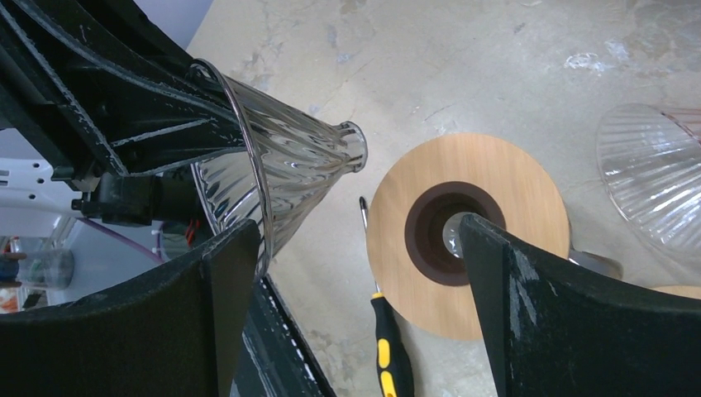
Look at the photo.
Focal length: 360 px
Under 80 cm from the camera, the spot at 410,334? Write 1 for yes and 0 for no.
1
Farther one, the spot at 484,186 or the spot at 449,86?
Between the spot at 484,186 and the spot at 449,86, the more distant from the lens is the spot at 449,86.
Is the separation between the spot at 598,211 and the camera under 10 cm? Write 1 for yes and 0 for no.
0
